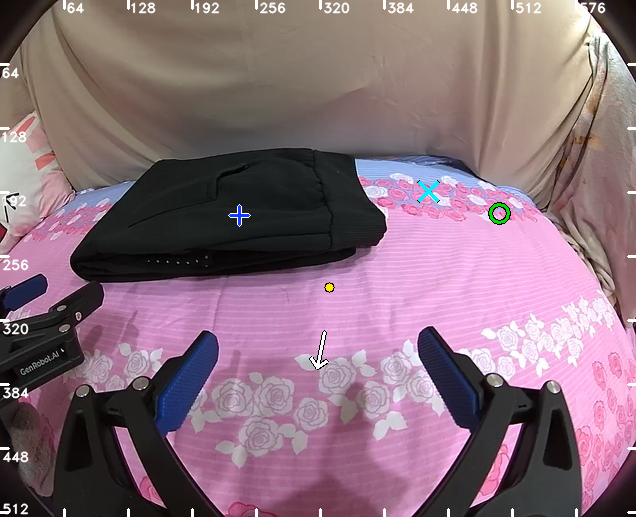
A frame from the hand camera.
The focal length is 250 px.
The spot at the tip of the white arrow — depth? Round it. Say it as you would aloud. six inches
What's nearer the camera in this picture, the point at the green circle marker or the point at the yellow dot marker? the point at the yellow dot marker
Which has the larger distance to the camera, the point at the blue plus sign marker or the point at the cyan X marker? the point at the cyan X marker
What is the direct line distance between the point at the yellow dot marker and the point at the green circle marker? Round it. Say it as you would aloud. thirteen inches
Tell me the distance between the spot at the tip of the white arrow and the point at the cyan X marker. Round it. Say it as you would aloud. thirteen inches
